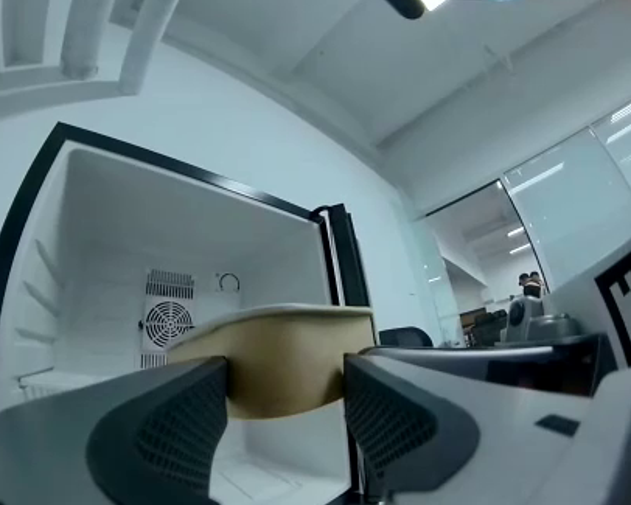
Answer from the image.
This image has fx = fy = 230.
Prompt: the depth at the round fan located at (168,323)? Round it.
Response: 0.35 m

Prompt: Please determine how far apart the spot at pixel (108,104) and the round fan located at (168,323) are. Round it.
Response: 0.76 m

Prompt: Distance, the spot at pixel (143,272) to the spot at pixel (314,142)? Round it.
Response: 1.35 m

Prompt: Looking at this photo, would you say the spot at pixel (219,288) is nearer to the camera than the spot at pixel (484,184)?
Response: Yep

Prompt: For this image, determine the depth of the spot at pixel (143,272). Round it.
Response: 0.35 m

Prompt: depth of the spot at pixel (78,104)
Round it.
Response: 0.43 m

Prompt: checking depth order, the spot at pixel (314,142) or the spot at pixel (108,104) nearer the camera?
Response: The spot at pixel (108,104)

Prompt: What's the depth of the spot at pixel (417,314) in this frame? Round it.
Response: 1.57 m

